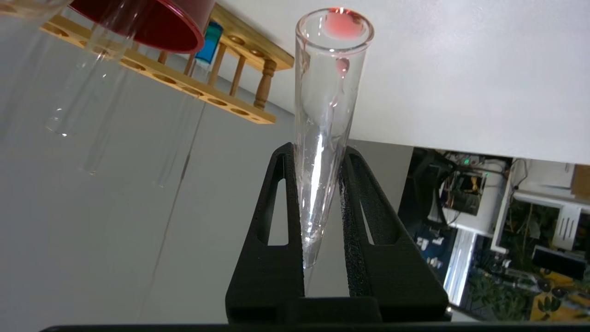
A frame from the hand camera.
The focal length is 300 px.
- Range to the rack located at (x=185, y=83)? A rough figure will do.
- roughly 28 centimeters
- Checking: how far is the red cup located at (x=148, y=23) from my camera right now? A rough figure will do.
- roughly 18 centimeters
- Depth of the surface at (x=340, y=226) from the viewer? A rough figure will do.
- roughly 84 centimeters
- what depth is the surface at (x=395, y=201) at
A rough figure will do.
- roughly 104 centimeters
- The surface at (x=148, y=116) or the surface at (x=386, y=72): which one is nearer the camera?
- the surface at (x=386, y=72)
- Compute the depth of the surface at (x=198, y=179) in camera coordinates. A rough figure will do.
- roughly 56 centimeters
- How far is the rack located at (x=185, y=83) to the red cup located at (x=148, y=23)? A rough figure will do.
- roughly 10 centimeters
